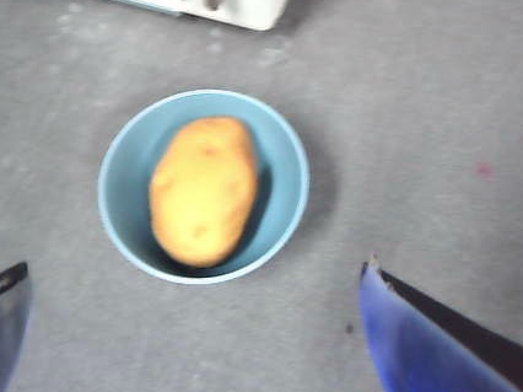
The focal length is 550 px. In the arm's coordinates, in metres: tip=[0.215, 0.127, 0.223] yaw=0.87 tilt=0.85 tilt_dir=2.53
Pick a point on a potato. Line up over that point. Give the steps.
Potato: at (203, 188)
Spot straight below the gripper: (230, 383)
Error right in the picture ≈ -0.011 m
Error up in the picture ≈ 0.098 m
Picture right, in the arm's axes = (cos(yaw), sin(yaw)) = (cos(0.87), sin(0.87)) = (0.645, 0.764)
Picture up, in the arm's axes = (-sin(yaw), cos(yaw)) = (-0.764, 0.645)
Move = error right × picture right + error up × picture up = -0.011 × (0.645, 0.764) + 0.098 × (-0.764, 0.645) = (-0.082, 0.055) m
Goal = tip + move = (0.215, 0.127) + (-0.082, 0.055) = (0.133, 0.182) m
Distance to move = √((-0.082)² + 0.055²) = 0.099 m
Lined up before moving (within 0.02 m)? 0.099 ≥ 0.02, so no
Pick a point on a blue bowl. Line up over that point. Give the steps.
Blue bowl: at (123, 199)
Spot straight below the gripper: (230, 383)
Error right in the picture ≈ -0.062 m
Error up in the picture ≈ 0.101 m
Picture right, in the arm's axes = (cos(yaw), sin(yaw)) = (cos(0.87), sin(0.87)) = (0.645, 0.764)
Picture up, in the arm's axes = (-sin(yaw), cos(yaw)) = (-0.764, 0.645)
Move = error right × picture right + error up × picture up = -0.062 × (0.645, 0.764) + 0.101 × (-0.764, 0.645) = (-0.117, 0.018) m
Goal = tip + move = (0.215, 0.127) + (-0.117, 0.018) = (0.098, 0.145) m
Distance to move = √((-0.117)² + 0.018²) = 0.118 m
Lined up before moving (within 0.02 m)? 0.118 ≥ 0.02, so no
